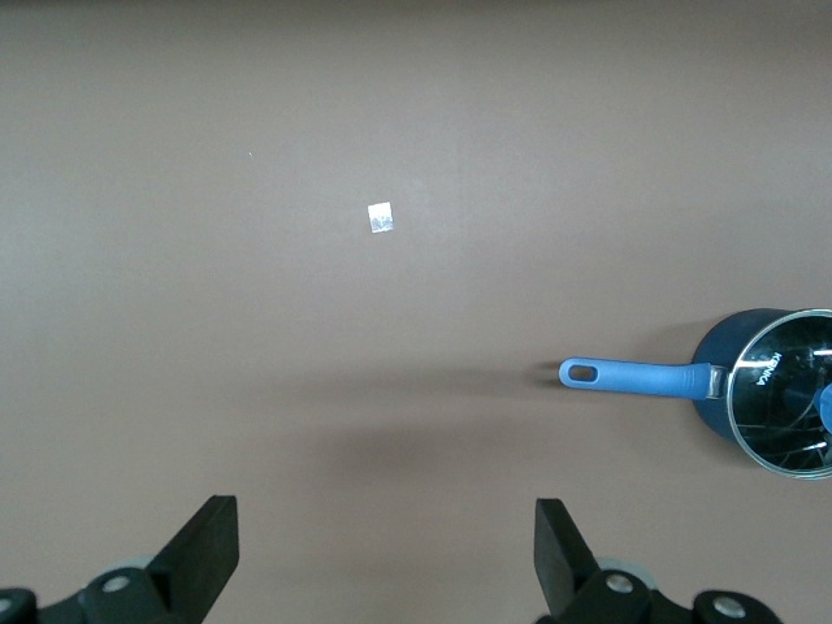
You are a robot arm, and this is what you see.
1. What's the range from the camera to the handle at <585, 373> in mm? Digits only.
495
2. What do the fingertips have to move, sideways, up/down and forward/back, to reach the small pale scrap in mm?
left: 34, up: 142, forward: 406
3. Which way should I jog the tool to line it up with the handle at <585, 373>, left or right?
right
